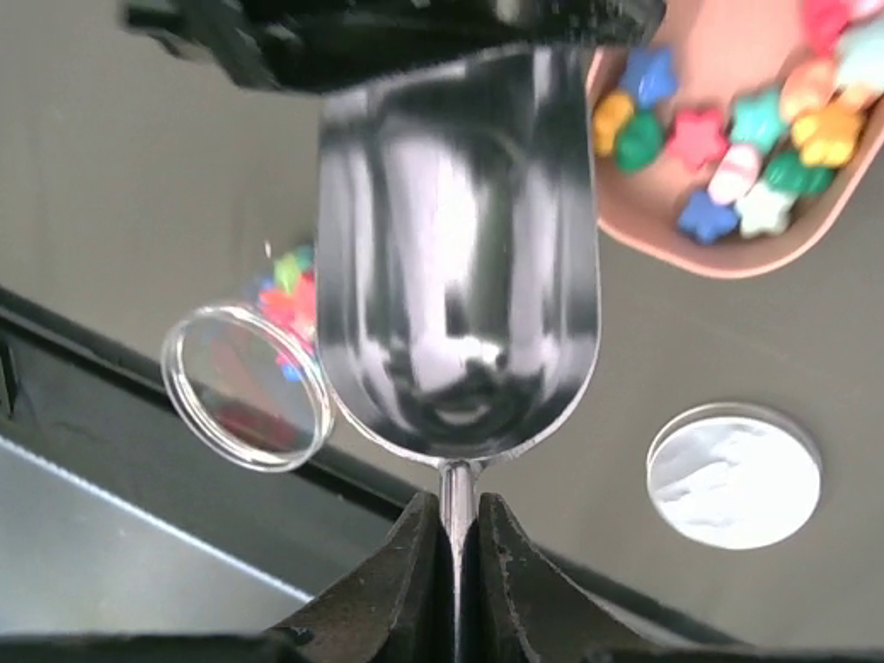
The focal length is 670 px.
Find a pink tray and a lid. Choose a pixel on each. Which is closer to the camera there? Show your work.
Pink tray: at (738, 46), depth ≈ 25.1 cm
Lid: at (734, 472), depth ≈ 34.1 cm
Depths: 25.1 < 34.1
Closer: pink tray
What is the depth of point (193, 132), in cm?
35.4
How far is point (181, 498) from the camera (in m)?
0.522
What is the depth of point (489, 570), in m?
0.099
